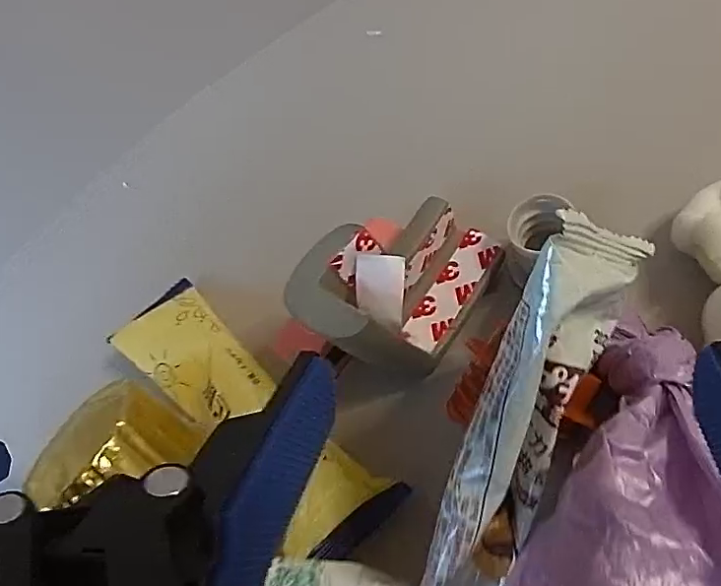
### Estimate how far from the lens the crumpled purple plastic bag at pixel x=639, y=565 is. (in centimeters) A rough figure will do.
12 cm

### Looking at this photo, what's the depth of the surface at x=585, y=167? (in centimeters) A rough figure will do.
23 cm

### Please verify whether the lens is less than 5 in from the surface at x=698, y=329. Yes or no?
no

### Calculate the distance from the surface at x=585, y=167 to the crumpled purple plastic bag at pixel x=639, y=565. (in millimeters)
163 mm

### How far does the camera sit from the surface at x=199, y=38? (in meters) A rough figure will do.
0.35 m

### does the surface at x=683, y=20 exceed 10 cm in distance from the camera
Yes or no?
yes

